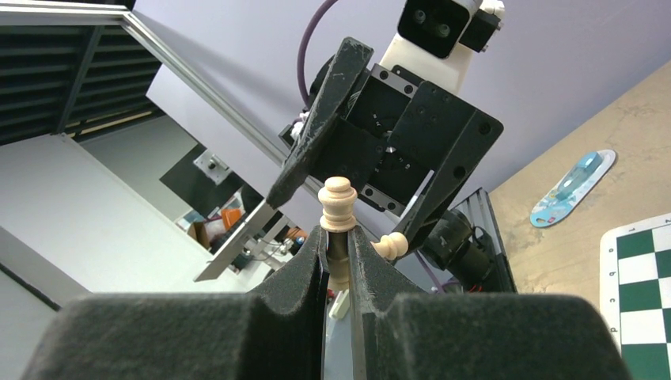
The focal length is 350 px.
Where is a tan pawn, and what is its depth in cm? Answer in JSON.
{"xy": [336, 195], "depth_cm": 13.3}
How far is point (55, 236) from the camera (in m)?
2.322
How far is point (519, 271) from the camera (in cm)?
53.3
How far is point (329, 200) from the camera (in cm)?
13.2
